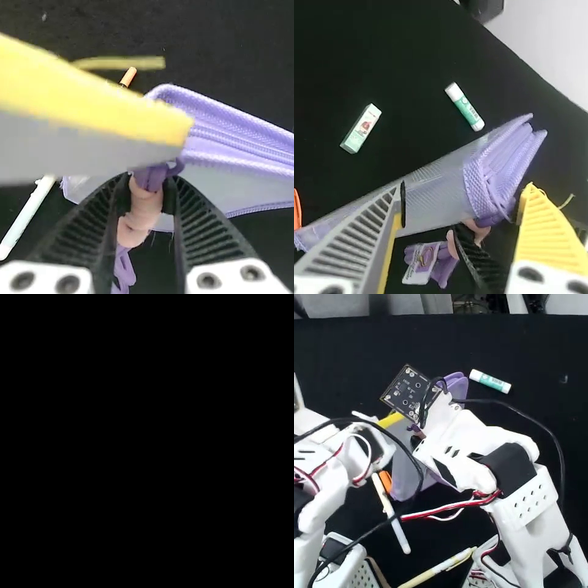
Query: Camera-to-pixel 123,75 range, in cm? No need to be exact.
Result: 31
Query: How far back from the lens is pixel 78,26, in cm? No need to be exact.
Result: 31
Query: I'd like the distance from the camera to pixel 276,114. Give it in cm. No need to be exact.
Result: 33
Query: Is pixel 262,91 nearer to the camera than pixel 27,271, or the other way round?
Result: pixel 27,271
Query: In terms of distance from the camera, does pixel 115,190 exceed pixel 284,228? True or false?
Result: false
